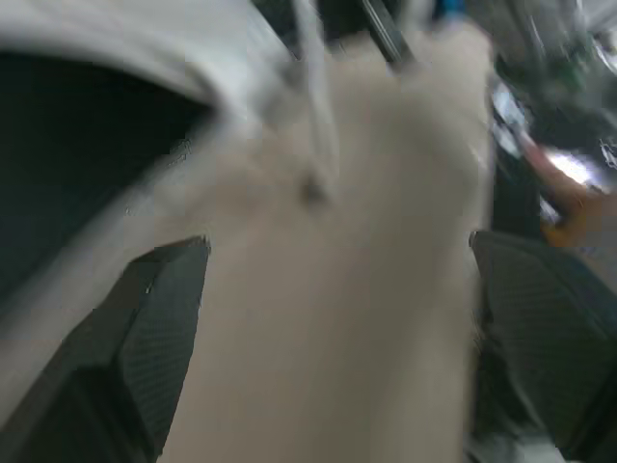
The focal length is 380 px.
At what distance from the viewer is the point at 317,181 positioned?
230 millimetres

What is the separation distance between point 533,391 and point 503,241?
32mm

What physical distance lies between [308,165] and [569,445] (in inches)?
7.46

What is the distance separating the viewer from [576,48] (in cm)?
26.2

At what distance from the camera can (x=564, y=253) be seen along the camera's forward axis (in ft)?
0.25

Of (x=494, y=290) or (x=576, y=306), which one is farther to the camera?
(x=494, y=290)

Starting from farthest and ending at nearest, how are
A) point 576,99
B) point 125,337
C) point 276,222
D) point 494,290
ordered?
point 576,99 > point 276,222 > point 494,290 > point 125,337

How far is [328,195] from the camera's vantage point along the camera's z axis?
0.752 ft

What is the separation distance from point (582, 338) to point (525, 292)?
0.62 inches

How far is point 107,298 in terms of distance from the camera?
6.6 centimetres

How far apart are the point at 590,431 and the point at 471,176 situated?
0.34m

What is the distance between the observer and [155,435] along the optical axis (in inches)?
2.54

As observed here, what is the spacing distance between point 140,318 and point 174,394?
0.02 metres

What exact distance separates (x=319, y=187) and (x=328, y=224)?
0.03 m

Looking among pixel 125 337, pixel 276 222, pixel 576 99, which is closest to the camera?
pixel 125 337

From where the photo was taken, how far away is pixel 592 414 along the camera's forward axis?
6.1 cm

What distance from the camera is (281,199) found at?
0.21 metres

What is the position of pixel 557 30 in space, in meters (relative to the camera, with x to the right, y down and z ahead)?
(0.166, -0.133, 0.252)

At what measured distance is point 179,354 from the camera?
0.08 m

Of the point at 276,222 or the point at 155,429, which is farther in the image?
the point at 276,222

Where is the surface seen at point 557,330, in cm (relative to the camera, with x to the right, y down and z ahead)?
(4.4, 1.8, 6.7)

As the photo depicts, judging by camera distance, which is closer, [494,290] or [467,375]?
[494,290]

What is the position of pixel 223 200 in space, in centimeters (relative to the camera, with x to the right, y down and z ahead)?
(-4.2, -1.4, 18.1)
